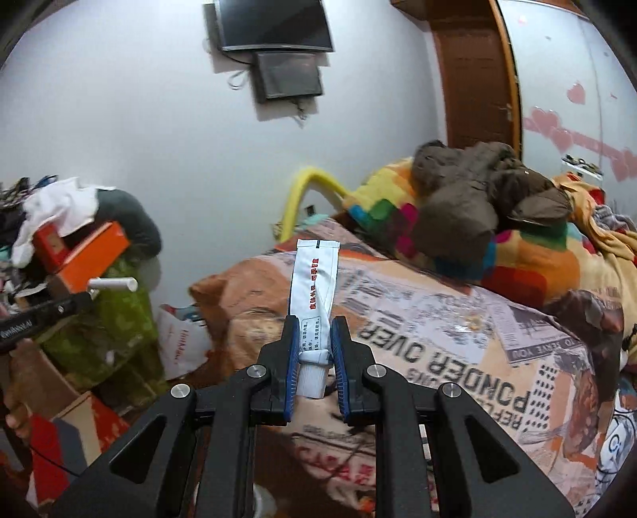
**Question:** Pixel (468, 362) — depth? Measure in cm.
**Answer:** 30.5 centimeters

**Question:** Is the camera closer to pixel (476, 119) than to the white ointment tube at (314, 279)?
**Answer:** no

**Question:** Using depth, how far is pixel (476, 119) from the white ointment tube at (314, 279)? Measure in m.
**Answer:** 2.932 meters

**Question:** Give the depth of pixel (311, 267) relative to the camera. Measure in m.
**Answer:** 0.148 meters

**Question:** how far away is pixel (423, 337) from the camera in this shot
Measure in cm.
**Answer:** 37.4 centimeters

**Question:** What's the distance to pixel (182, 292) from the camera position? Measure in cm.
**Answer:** 117.2 centimeters

